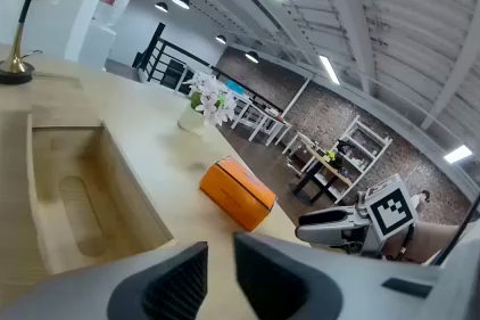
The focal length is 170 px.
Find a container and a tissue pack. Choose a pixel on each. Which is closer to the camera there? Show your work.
Container: at (82, 200), depth ~ 19.5 cm
Tissue pack: at (238, 194), depth ~ 33.9 cm
Compare the depths: 19.5 < 33.9
Closer to the camera: container
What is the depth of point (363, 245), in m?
0.188
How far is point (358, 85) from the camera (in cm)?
354.5
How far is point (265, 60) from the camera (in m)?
5.282
